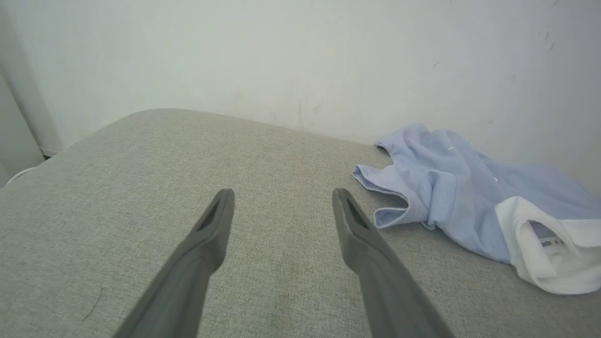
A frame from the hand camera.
### Tell which is farther away: the white wall located at column 294, row 49 or the spot at column 356, row 150.
white wall located at column 294, row 49

### Would the spot at column 413, row 10 be more than 600 mm from the camera in this shot? Reply YES or NO.
NO

### Let me know the depth of the spot at column 562, row 98. I need it in millimeters.
463

### Of the spot at column 57, row 56 and the spot at column 502, row 35, which is a longer way from the camera?
spot at column 57, row 56

